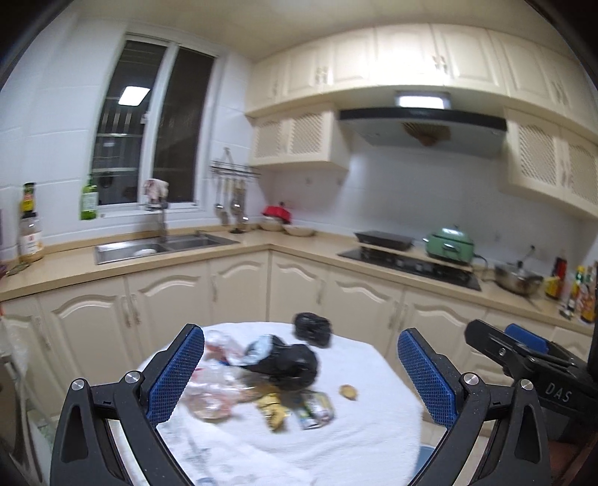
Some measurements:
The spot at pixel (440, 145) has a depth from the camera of 4.2 feet.
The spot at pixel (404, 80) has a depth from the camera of 3.3 feet.
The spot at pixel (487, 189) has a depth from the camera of 3.9 feet.
